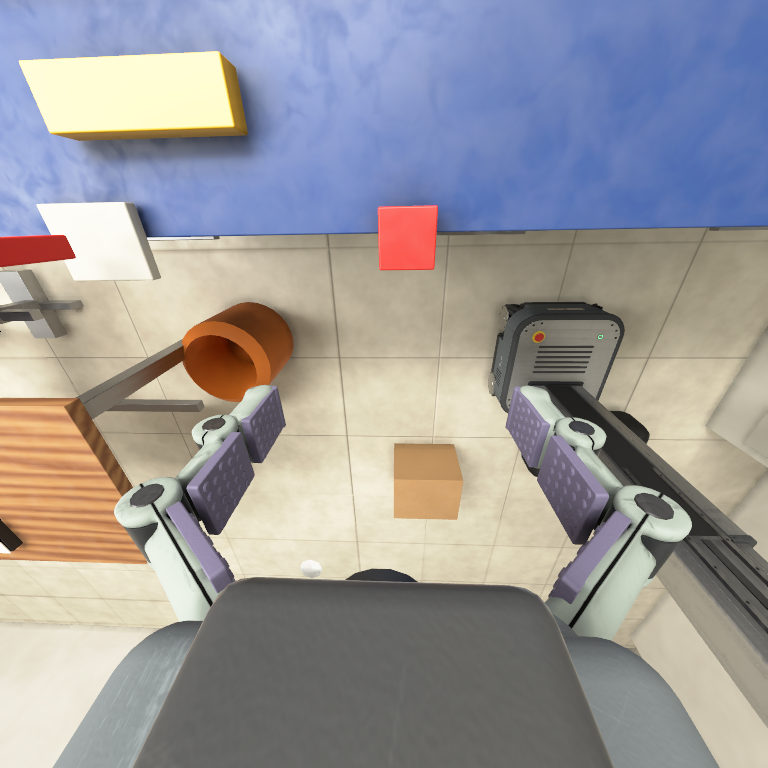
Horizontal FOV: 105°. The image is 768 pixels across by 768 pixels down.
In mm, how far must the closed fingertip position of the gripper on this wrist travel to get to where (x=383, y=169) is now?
287

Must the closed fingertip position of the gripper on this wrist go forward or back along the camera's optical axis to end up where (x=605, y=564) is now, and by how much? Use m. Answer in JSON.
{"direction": "back", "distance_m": 0.076}

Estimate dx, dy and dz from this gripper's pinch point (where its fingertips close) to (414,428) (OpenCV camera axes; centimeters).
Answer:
(16.9, 24.3, 154.3)

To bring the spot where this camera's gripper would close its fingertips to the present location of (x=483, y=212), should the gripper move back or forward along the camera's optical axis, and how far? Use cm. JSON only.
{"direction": "forward", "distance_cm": 18.2}

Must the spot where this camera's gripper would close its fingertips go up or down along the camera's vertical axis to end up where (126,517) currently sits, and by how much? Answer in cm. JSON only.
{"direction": "down", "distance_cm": 2.4}

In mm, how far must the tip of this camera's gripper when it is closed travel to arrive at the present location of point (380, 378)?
1397

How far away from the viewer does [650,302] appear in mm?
1298

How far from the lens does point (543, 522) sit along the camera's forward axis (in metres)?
2.024

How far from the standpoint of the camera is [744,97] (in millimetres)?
270

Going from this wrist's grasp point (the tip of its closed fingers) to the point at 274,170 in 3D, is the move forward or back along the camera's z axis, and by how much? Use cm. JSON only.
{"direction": "forward", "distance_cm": 17.1}

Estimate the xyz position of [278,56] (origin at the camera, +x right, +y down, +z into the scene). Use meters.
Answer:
(-0.096, -0.299, 0.269)

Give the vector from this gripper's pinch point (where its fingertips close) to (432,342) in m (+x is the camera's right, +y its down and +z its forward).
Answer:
(0.230, -0.211, 1.289)

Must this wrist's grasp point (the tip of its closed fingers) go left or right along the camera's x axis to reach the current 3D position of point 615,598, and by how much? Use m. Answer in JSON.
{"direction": "right", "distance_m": 0.044}

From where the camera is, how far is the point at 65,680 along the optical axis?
2715mm

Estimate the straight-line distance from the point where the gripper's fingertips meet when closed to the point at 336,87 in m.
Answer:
0.324

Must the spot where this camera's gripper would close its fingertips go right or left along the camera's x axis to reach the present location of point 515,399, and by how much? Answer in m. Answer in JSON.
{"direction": "right", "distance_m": 0.053}

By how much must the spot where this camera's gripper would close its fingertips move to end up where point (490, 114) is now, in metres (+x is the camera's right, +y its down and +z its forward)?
(0.097, -0.268, 0.143)

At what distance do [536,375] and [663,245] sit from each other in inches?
28.42

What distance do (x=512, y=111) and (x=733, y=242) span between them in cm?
158.1

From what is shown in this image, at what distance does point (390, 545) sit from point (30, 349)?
2.444m
